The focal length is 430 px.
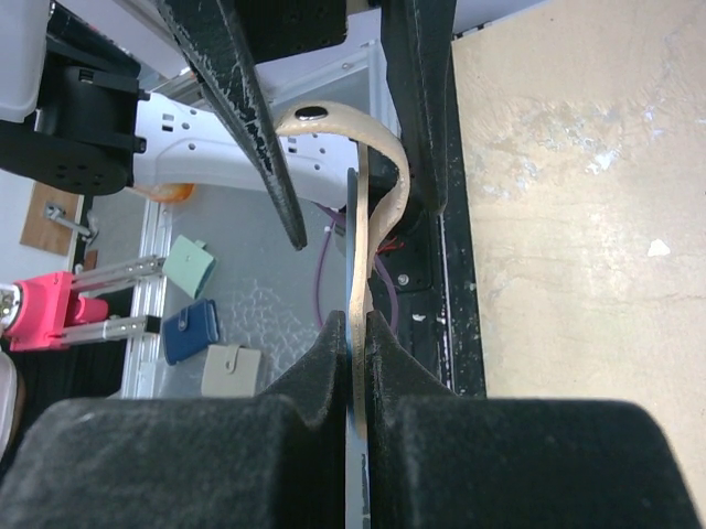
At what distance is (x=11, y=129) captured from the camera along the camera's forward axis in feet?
0.908

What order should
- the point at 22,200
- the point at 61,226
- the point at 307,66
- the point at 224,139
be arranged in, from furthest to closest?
1. the point at 61,226
2. the point at 22,200
3. the point at 307,66
4. the point at 224,139

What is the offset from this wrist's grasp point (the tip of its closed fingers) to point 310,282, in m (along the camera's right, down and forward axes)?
(-0.068, 0.001, 0.458)

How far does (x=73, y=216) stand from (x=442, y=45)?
295.4 centimetres

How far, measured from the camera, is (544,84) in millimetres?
513

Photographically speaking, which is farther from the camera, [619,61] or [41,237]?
[41,237]

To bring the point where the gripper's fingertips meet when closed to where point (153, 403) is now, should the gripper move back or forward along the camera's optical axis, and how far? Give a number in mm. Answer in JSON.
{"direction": "back", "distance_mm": 115}

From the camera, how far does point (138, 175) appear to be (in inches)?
13.68

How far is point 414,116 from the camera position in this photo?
0.446 feet

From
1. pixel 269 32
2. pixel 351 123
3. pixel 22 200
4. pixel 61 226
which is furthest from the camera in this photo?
pixel 61 226

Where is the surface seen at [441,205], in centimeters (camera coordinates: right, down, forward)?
(2.7, -2.2, 14.6)

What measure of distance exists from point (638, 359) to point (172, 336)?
635 mm

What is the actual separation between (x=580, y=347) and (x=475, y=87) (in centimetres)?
34.8

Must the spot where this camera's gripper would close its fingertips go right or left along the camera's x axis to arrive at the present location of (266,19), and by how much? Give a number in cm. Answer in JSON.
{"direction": "left", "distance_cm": 3.2}

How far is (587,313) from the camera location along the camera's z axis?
1.419 ft

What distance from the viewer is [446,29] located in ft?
0.398

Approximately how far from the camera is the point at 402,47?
131 mm

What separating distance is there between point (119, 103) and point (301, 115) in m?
0.275

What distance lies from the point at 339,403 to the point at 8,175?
2.908m

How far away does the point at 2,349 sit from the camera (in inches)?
36.01

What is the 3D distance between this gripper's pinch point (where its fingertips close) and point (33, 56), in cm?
25.4

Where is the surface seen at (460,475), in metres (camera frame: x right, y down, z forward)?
(0.007, 0.015, 0.031)

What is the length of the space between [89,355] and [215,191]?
0.460m

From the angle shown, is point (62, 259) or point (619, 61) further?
point (62, 259)

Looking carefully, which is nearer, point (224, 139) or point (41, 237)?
point (224, 139)

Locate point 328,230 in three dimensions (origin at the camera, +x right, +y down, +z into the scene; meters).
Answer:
(-0.045, -0.055, 0.607)

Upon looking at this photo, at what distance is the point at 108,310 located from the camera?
877 millimetres
